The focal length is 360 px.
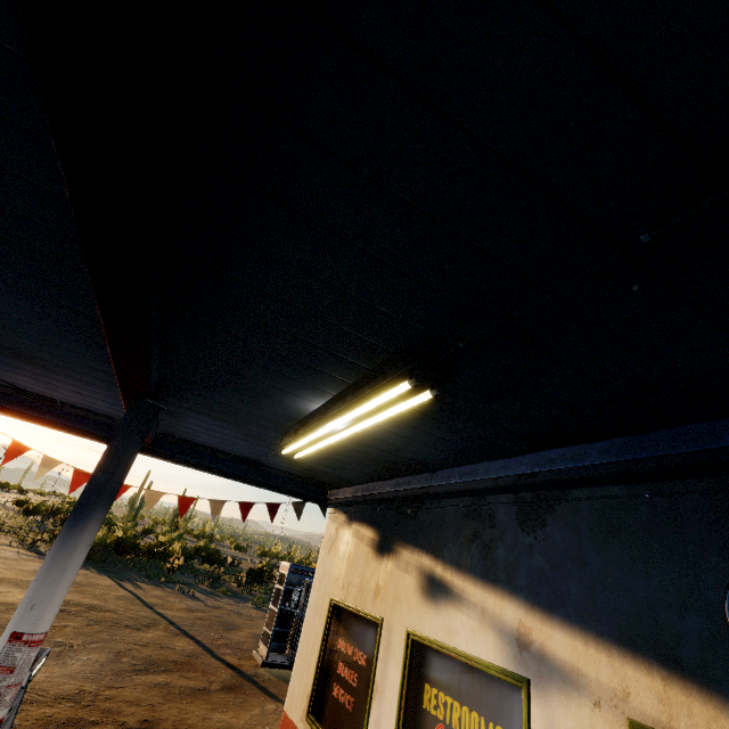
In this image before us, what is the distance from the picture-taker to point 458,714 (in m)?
3.40

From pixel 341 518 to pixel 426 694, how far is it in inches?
136

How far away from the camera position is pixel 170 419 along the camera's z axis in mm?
5137

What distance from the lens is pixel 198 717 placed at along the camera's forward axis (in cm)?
696

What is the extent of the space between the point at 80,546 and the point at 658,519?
4602mm

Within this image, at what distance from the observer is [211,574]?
936 inches

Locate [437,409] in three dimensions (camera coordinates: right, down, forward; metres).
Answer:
(0.62, 0.38, 3.07)

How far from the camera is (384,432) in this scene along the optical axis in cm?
383

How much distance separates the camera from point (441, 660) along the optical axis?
380cm

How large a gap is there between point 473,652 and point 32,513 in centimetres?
4954

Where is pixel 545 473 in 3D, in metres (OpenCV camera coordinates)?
(1.61, 0.97, 3.24)

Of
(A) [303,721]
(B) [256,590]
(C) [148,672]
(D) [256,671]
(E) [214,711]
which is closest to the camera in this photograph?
(A) [303,721]

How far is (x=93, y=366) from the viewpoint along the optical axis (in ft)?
12.6

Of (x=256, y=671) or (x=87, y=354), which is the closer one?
(x=87, y=354)

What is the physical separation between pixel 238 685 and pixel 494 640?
890 centimetres

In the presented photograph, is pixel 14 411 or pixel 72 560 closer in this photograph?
pixel 72 560

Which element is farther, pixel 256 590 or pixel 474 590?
pixel 256 590

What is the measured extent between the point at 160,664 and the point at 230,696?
2261mm

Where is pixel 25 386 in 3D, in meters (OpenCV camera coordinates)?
(-4.78, 0.31, 5.14)

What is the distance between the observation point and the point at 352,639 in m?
5.29

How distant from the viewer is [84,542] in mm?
3186

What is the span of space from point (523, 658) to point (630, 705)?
0.84 metres

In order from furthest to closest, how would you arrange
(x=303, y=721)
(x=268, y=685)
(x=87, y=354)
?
(x=268, y=685), (x=303, y=721), (x=87, y=354)
